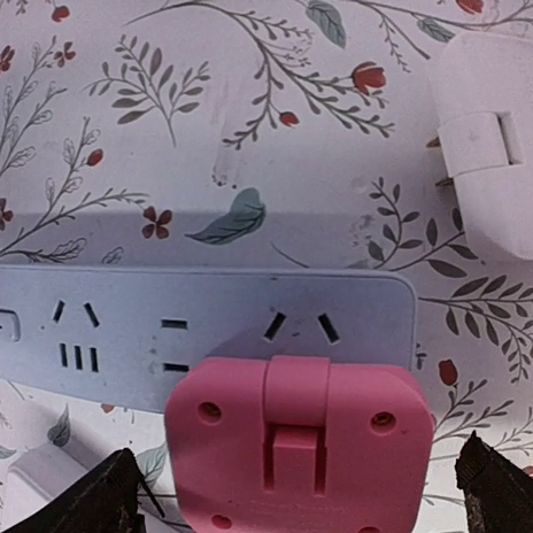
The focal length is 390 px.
Compared with the pink plug, does the white adapter have more room between it and the photo's top edge? no
Suppose someone at the camera is told the pink plug is leftward of the white adapter. Were they told the truth? yes
If the photo were a map with north at the top, would the pink plug be north of the white adapter? no
If this image were projected onto a thin screen and watched from behind the screen, would the white adapter appear to the right or left of the pink plug? left
Suppose the picture is rotated 360 degrees. Which side of the gripper would the pale blue power strip then be on, right or left? left
If the camera rolled a full turn around its lens axis, which side of the image would the pale blue power strip be on, left or right? left
